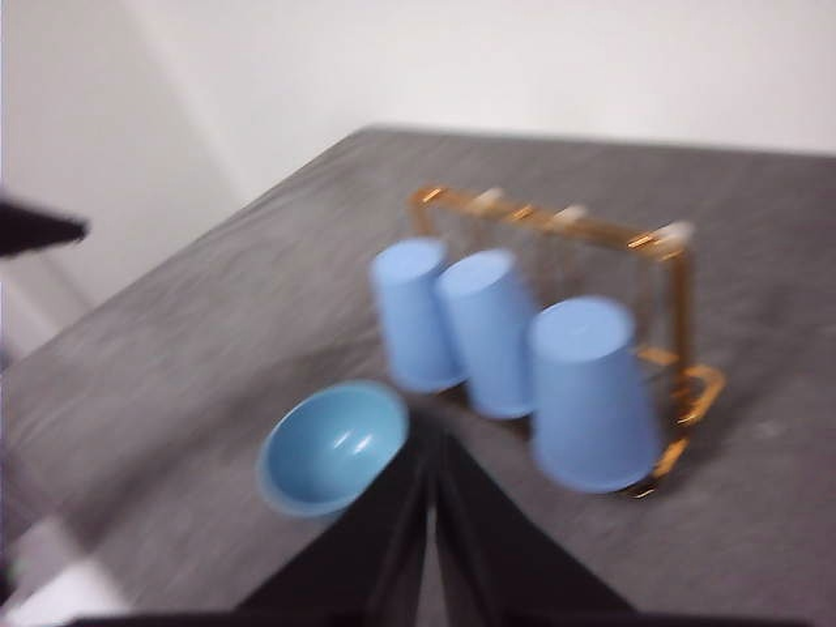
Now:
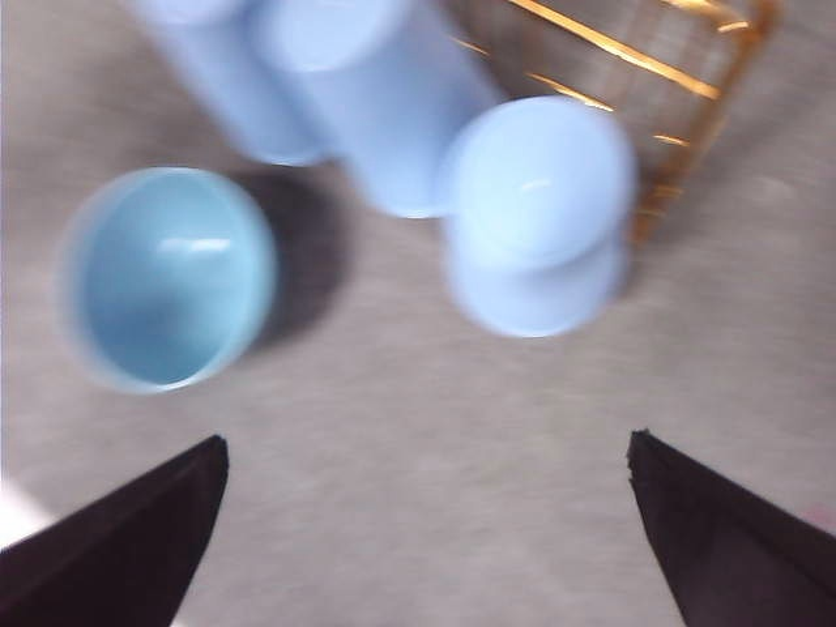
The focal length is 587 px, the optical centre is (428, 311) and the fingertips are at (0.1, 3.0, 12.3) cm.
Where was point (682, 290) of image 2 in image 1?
[715, 492]
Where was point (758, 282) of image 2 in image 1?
[771, 487]
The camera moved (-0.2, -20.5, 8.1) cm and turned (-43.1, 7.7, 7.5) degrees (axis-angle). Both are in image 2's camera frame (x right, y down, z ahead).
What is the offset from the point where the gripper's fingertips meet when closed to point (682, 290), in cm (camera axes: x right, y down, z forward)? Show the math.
In image 1: (715, 492)
Lens distortion: small
With the camera's turn undone = (715, 492) rotated by (43.1, -7.7, -7.5) degrees = (630, -9)
Shift in y = -9 - 290 = -299 px
Pixels from centre = -9 - 311 = -320 px
Depth = (focal length * move down - pixels from centre * move ahead) / shift = (587 * (-20.5) - (-320) * 8.1) / (-299) = (-12033.5 - (-2592)) / (-299) = -9441.5 / (-299) = 31.6 cm
Right of the camera = (x - centre x) * depth / focal length = (682 - 428) * 31.6 / 587 = 13.7 cm
Down from the camera = (y - centre y) * depth / focal length = (290 - 311) * 31.6 / 587 = -1.1 cm
Offset = (right, down, depth) - fingertips = (13.7, -1.1, 31.6) - (0.1, 3.0, 12.3) = (13.6, -4.1, 19.3) cm
Between the fingers? no
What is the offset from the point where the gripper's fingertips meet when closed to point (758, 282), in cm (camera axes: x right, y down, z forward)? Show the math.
In image 1: (771, 487)
Lens distortion: small
With the camera's turn undone = (771, 487) rotated by (43.1, -7.7, -7.5) degrees = (686, -22)
Shift in y = -22 - 282 = -304 px
Pixels from centre = -22 - 311 = -333 px
Depth = (focal length * move down - pixels from centre * move ahead) / shift = (587 * (-20.5) - (-333) * 8.1) / (-304) = (-12033.5 - (-2697.3)) / (-304) = -9336.2 / (-304) = 30.7 cm
Right of the camera ≈ 17.1 cm
Down from the camera ≈ -1.5 cm
Offset = (right, down, depth) - fingertips = (17.1, -1.5, 30.7) - (0.1, 3.0, 12.3) = (17.0, -4.5, 18.4) cm
Between the fingers? no
